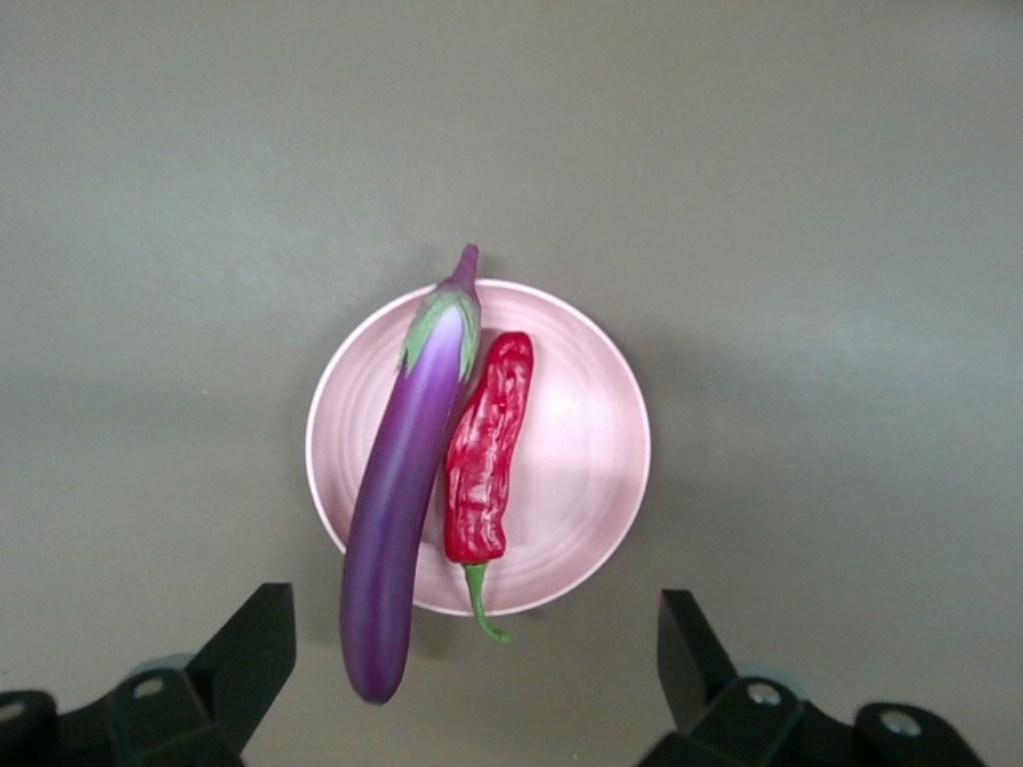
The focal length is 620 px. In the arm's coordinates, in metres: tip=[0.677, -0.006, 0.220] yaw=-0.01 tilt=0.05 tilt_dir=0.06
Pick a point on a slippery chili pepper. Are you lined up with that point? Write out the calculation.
Slippery chili pepper: at (477, 464)
Where the gripper would land: (483, 476)
Gap right in the image ≈ -0.003 m
Gap up in the image ≈ 0.007 m
Image right, in the arm's axes = (cos(yaw), sin(yaw)) = (cos(-0.01), sin(-0.01)) = (1.000, -0.010)
Image up, in the arm's axes = (-sin(yaw), cos(yaw)) = (0.010, 1.000)
Move = gap right * image right + gap up * image up = -0.003 * (1.000, -0.010) + 0.007 * (0.010, 1.000) = (-0.003, 0.007) m
Target = tip + move = (0.677, -0.006) + (-0.003, 0.007) = (0.674, 0.001) m
Distance to move = sqrt((-0.003)^2 + 0.007^2) = 0.008 m
Lined up (within 0.02 m)? 0.008 < 0.02, so yes
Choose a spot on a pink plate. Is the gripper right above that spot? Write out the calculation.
Pink plate: at (581, 467)
Where the gripper would land: (483, 476)
Gap right in the image ≈ 0.059 m
Gap up in the image ≈ -0.004 m
Image right, in the arm's axes = (cos(yaw), sin(yaw)) = (cos(-0.01), sin(-0.01)) = (1.000, -0.010)
Image up, in the arm's axes = (-sin(yaw), cos(yaw)) = (0.010, 1.000)
Move = gap right * image right + gap up * image up = 0.059 * (1.000, -0.010) + (-0.004) * (0.010, 1.000) = (0.059, -0.005) m
Target = tip + move = (0.677, -0.006) + (0.059, -0.005) = (0.736, -0.011) m
Distance to move = sqrt(0.059^2 + (-0.005)^2) = 0.059 m
Lined up (within 0.02 m)? 0.059 >= 0.02, so no
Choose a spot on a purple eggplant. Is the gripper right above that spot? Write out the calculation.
Purple eggplant: at (441, 342)
Where the gripper would land: (483, 476)
Gap right in the image ≈ -0.020 m
Gap up in the image ≈ 0.074 m
Image right, in the arm's axes = (cos(yaw), sin(yaw)) = (cos(-0.01), sin(-0.01)) = (1.000, -0.010)
Image up, in the arm's axes = (-sin(yaw), cos(yaw)) = (0.010, 1.000)
Move = gap right * image right + gap up * image up = -0.020 * (1.000, -0.010) + 0.074 * (0.010, 1.000) = (-0.019, 0.074) m
Target = tip + move = (0.677, -0.006) + (-0.019, 0.074) = (0.658, 0.068) m
Distance to move = sqrt((-0.019)^2 + 0.074^2) = 0.076 m
Lined up (within 0.02 m)? 0.076 >= 0.02, so no
